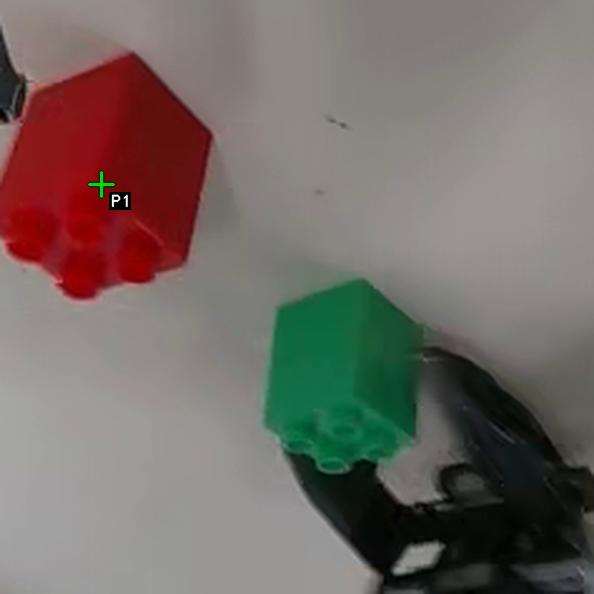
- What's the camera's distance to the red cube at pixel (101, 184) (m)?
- 0.204 m.
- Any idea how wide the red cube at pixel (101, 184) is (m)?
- 0.043 m.
